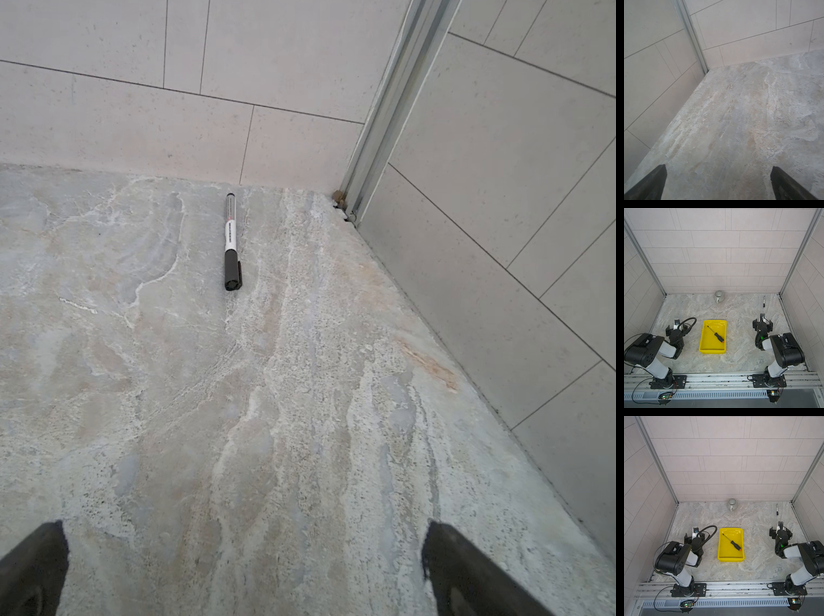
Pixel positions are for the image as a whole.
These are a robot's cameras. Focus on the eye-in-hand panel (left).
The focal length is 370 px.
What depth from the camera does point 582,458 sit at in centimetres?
28.7

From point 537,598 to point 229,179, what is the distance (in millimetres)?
423

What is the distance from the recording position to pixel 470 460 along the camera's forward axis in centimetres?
24.5

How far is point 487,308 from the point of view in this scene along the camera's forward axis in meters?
0.351

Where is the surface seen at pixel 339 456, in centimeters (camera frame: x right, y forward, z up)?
(1.6, 21.2, -8.0)

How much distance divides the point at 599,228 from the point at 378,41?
0.281m

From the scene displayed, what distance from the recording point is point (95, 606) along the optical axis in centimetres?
12.6

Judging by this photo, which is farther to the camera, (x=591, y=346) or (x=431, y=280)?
(x=431, y=280)

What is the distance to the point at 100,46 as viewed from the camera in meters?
0.324

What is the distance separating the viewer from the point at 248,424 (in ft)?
0.677

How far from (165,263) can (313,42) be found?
0.896ft

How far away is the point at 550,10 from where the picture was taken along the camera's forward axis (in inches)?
12.16

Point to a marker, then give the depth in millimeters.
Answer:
(230,243), 321 millimeters

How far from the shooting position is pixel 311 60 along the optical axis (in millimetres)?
400

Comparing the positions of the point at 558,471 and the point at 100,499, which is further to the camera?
the point at 558,471

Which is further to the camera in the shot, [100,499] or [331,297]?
[331,297]

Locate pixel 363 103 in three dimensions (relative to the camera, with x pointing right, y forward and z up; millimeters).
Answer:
(60, 449, 222)

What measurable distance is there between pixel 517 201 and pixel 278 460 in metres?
0.276
